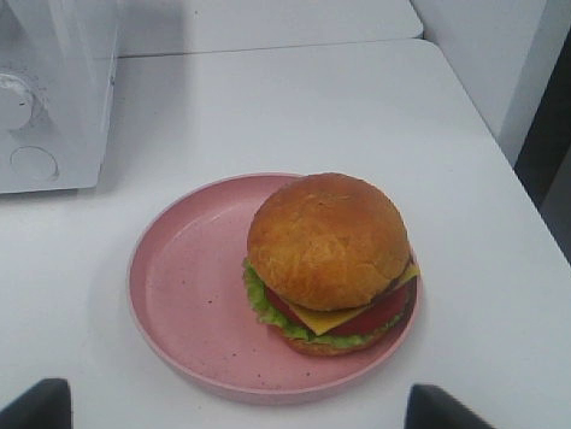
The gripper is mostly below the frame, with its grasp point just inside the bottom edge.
Looking down from my wrist, is the pink speckled plate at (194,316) off to my left? Yes.
Determine whether the burger is within 29 centimeters of the end-effector fingertips. Yes.
Tell me how much farther the gripper must advance to line up with the pink speckled plate. (Unit: cm) 28.8 centimeters.
